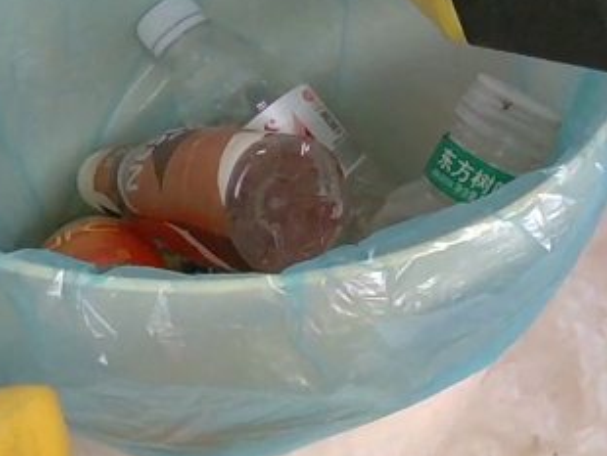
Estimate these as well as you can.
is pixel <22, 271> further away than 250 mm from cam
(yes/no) no
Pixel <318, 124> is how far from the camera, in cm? Estimated at 37.0 cm.
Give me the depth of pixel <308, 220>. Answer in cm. The depth is 29.8 cm.
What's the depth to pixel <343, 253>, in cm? 17.5 cm from the camera.
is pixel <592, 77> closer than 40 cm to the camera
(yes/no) yes
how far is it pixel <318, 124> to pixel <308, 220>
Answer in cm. Best guess: 8.5 cm.
